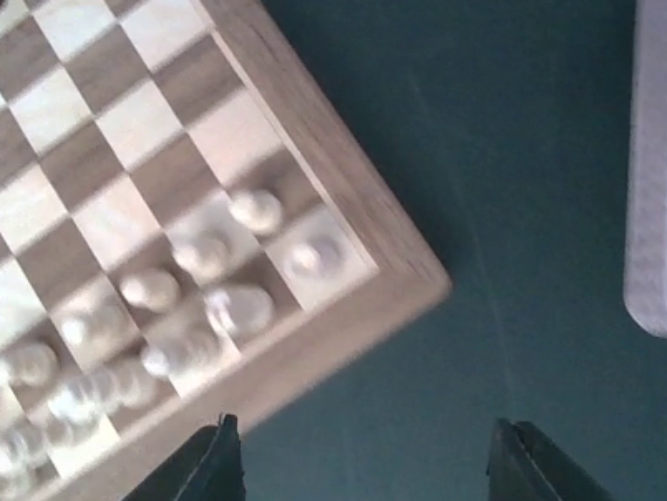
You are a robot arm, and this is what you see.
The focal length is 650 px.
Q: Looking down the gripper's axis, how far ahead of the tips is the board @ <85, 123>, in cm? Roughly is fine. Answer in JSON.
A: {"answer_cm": 19}
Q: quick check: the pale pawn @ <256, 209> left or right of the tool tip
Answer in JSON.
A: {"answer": "left"}
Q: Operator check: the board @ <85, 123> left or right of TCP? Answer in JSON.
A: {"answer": "left"}
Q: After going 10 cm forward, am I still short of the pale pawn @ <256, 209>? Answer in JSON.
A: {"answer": true}
